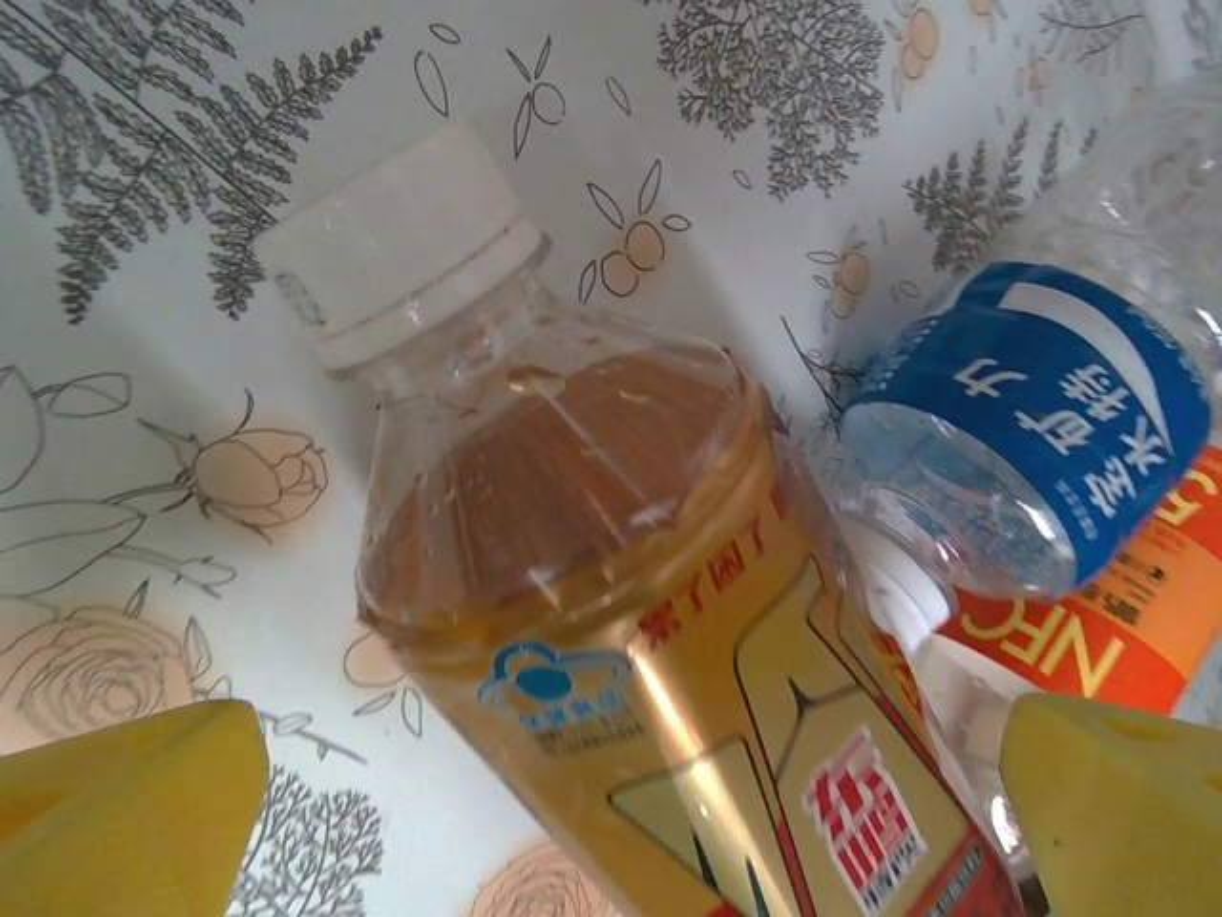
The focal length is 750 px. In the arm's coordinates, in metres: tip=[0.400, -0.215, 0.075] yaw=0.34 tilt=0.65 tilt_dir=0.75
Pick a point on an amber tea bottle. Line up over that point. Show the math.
Amber tea bottle: at (604, 572)
Going straight down, the gripper lands at: (631, 731)
Offset right in the picture ≈ -0.007 m
Offset up in the picture ≈ 0.025 m
Picture right, in the arm's axes = (cos(yaw), sin(yaw)) = (cos(0.34), sin(0.34)) = (0.943, 0.333)
Picture up, in the arm's axes = (-sin(yaw), cos(yaw)) = (-0.333, 0.943)
Move = offset right * picture right + offset up * picture up = -0.007 * (0.943, 0.333) + 0.025 * (-0.333, 0.943) = (-0.015, 0.021) m
Goal = tip + move = (0.400, -0.215) + (-0.015, 0.021) = (0.385, -0.194) m
Distance to move = sqrt((-0.015)^2 + 0.021^2) = 0.026 m
Already lined up (within 0.02 m)? 0.026 >= 0.02, so no
